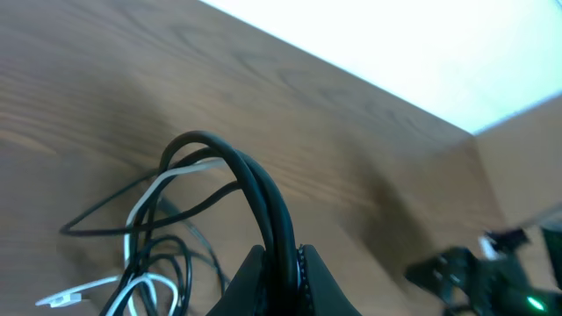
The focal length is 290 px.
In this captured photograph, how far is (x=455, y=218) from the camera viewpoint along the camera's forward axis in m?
0.70

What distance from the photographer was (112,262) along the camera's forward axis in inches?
11.38

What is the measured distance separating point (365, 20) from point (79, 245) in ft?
1.96

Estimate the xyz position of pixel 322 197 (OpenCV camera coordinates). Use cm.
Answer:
(6.7, 6.5, 48.5)

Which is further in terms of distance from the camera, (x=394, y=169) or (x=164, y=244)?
(x=394, y=169)

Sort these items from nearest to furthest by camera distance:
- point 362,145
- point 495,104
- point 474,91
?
point 362,145 < point 474,91 < point 495,104

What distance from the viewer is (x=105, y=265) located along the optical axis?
0.28 metres

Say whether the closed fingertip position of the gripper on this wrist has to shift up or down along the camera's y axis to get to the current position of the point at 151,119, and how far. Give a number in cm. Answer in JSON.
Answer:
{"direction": "up", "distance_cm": 8.5}

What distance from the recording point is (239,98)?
47.2 centimetres

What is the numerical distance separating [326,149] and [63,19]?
43.5 centimetres

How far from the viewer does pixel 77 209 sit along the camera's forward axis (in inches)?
11.44

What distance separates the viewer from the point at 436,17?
577 mm

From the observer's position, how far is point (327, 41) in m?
0.61

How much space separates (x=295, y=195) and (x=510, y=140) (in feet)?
2.68

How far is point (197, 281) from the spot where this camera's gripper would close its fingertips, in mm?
272

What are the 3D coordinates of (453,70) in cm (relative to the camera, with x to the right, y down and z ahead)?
(43.0, -22.3, 71.5)

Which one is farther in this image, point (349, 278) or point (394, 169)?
point (394, 169)

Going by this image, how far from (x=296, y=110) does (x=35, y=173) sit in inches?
15.27

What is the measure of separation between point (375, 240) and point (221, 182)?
30.1cm

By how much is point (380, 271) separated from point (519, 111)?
0.77 meters

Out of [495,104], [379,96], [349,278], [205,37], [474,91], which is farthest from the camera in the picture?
[495,104]

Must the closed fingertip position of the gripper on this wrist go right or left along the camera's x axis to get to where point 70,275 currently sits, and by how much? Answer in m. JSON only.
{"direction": "left", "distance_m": 0.201}

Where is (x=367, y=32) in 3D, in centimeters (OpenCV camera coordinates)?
(17.8, -26.7, 60.0)

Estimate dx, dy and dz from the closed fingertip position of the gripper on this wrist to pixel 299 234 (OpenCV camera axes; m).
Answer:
(0.026, 0.081, 0.334)

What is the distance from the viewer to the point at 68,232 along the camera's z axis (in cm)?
28.0

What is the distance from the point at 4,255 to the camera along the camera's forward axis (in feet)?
0.82

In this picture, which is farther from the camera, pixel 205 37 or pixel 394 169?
pixel 394 169
